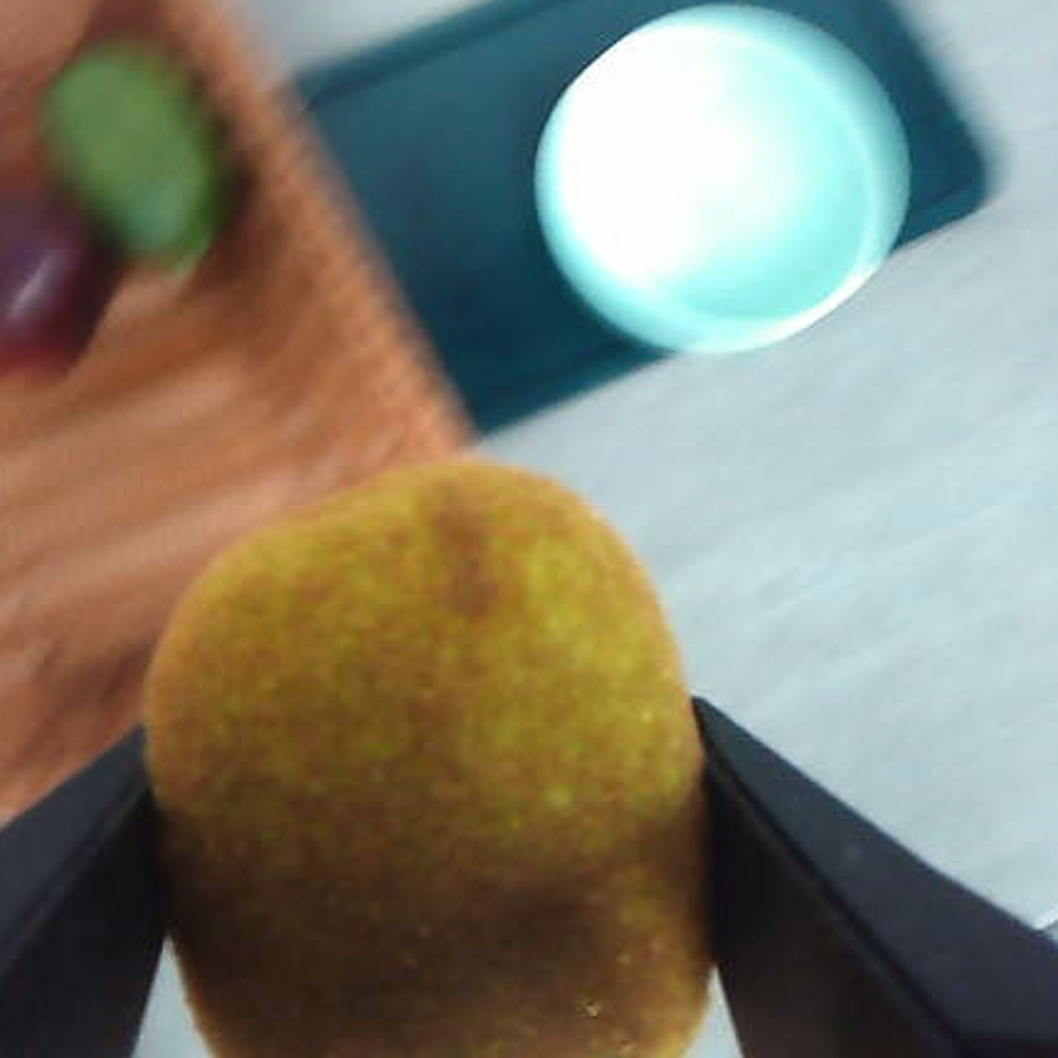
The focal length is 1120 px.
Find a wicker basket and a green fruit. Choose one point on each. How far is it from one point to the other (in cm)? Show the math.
Wicker basket: at (11, 529), depth ~ 40.8 cm
Green fruit: at (127, 122), depth ~ 37.7 cm
Difference across the image ~ 14.7 cm
Depth difference = 40.8 - 37.7 = 3.1 cm
Straight-line distance = sqrt(difference across the image**2 + depth difference**2) = sqrt(14.7**2 + 3.1**2) = 15.0 cm
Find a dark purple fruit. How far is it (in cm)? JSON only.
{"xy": [20, 274], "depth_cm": 36.2}
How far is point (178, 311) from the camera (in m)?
0.423
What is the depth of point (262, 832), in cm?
9.2
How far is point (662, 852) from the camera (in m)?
0.096
